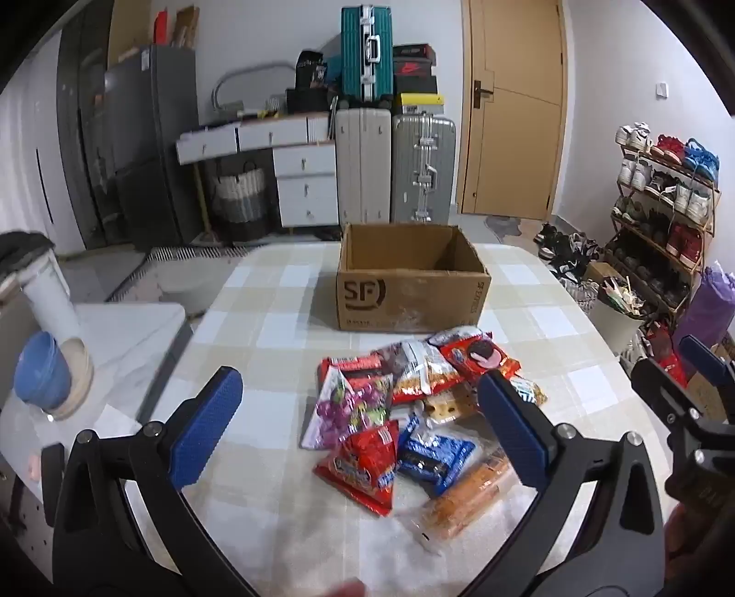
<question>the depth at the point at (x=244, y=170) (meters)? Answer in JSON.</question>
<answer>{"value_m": 1.651}</answer>
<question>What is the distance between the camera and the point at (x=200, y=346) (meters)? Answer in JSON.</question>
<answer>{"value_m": 0.408}</answer>
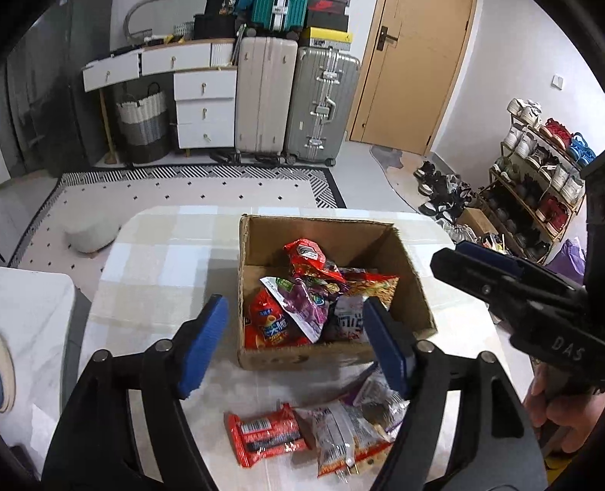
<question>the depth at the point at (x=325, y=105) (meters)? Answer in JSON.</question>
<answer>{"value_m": 1.194}</answer>
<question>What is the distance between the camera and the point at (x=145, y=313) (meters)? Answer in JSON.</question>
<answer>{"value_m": 0.283}</answer>
